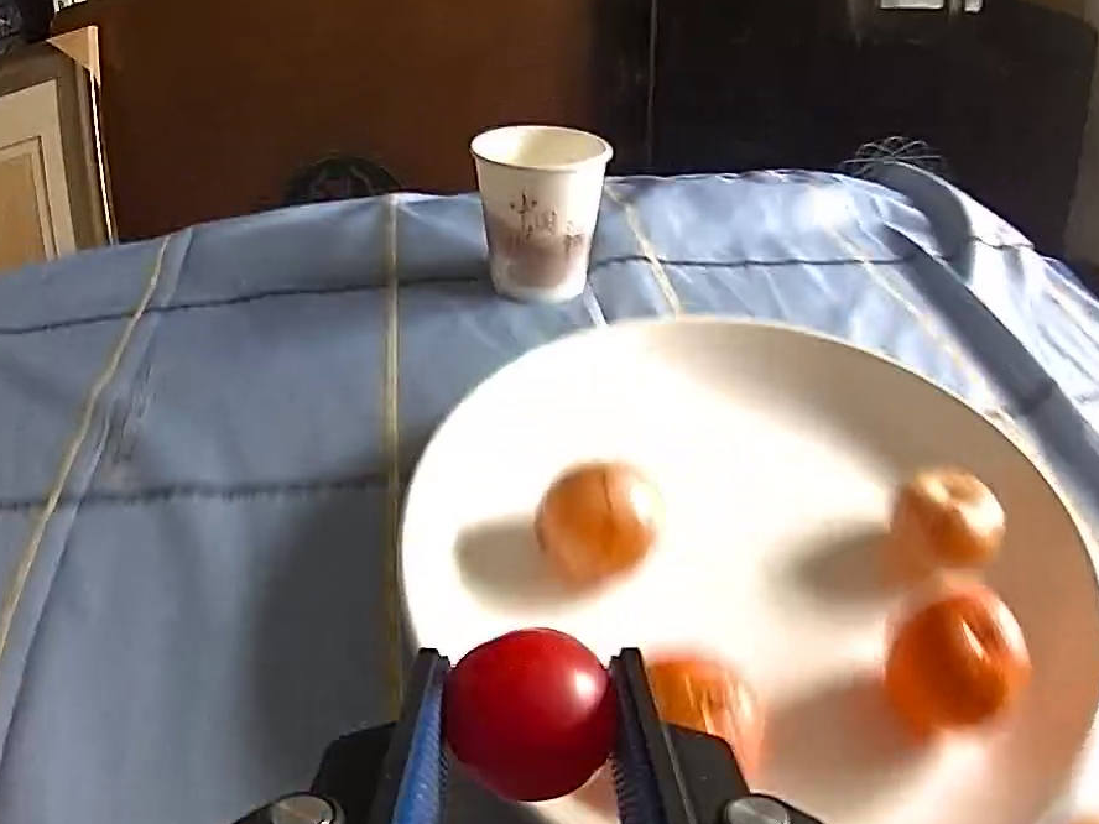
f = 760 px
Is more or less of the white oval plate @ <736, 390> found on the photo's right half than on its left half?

more

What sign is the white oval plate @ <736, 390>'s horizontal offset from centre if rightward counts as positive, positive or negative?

positive

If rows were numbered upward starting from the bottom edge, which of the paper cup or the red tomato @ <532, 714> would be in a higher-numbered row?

the paper cup

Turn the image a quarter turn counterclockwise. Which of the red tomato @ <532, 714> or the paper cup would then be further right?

the red tomato

